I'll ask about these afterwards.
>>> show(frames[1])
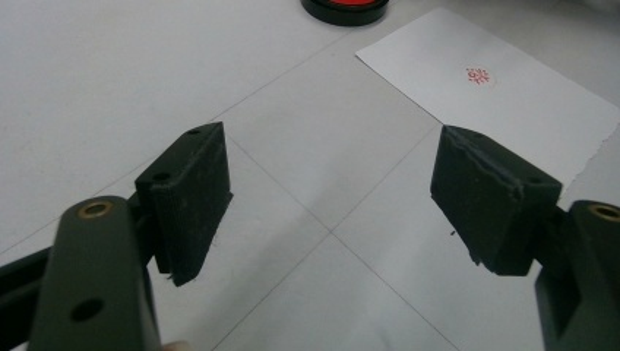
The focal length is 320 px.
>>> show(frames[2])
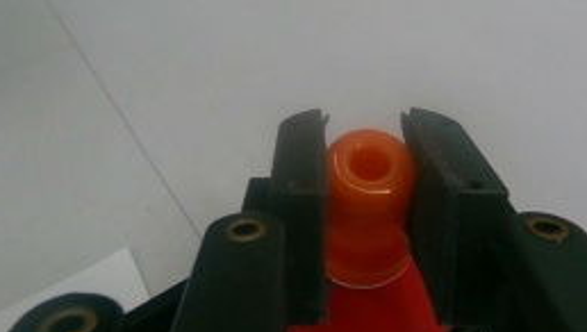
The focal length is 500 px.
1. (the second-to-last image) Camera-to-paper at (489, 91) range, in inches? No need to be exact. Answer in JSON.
{"result_in": 8}
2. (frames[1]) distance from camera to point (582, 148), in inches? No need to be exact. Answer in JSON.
{"result_in": 7}
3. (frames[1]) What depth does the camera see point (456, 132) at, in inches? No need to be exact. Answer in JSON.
{"result_in": 4}
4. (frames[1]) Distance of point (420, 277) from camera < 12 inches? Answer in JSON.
{"result": true}
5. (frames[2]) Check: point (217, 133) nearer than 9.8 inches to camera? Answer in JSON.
{"result": true}
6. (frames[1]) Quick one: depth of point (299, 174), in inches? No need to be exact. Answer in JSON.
{"result_in": 6}
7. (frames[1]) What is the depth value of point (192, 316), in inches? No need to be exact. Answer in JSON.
{"result_in": 5}
